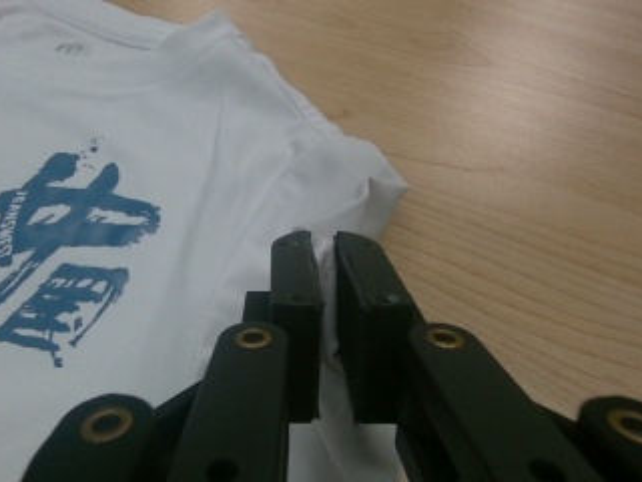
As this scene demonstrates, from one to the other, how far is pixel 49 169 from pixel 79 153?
0.013 m

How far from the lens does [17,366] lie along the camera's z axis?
4.79 inches

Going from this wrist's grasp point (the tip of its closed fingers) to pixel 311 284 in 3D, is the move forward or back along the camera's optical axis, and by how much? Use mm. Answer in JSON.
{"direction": "back", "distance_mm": 28}

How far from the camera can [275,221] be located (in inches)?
5.34

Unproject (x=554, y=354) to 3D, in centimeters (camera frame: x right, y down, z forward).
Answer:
(7.1, 3.4, 13.8)

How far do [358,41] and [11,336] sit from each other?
189 millimetres

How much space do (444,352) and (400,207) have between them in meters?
0.099

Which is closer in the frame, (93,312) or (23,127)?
(93,312)

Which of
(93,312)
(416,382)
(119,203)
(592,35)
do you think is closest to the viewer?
(416,382)

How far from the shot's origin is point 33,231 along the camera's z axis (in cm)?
14.5

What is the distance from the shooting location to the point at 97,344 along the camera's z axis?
0.416 feet

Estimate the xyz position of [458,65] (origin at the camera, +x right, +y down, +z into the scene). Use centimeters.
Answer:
(6.3, -8.1, 20.7)

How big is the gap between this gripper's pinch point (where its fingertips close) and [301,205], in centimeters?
2.8

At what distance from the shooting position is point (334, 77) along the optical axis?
197 mm

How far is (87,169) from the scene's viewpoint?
0.526ft

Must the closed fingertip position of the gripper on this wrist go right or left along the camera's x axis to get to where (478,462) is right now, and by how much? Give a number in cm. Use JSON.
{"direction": "right", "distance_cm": 1.8}

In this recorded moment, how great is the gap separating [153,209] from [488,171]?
0.420 feet

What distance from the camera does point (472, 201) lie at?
0.166 metres

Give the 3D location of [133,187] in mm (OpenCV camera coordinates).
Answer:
(-70, -20, 157)

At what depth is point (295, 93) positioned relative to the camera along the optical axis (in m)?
0.184

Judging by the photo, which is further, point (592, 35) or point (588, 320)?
point (592, 35)

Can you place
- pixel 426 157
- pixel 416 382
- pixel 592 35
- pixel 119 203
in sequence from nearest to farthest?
pixel 416 382 → pixel 119 203 → pixel 426 157 → pixel 592 35

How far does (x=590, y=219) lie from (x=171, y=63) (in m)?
0.184

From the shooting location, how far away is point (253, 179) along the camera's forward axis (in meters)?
0.159

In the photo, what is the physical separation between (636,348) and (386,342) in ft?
0.357

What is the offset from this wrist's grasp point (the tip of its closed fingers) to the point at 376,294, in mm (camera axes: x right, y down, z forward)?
(10, 3, -34)

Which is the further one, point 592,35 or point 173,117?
point 592,35
